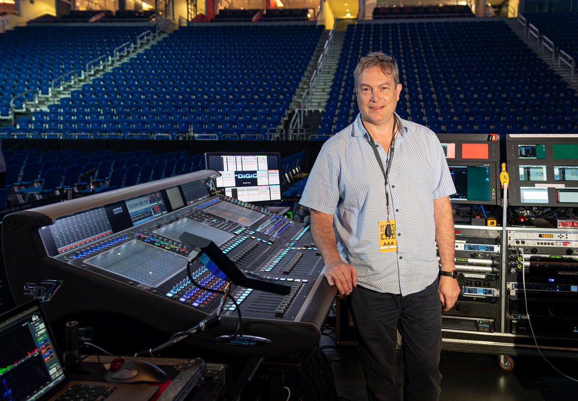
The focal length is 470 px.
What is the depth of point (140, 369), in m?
1.15
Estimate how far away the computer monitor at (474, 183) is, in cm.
271.5
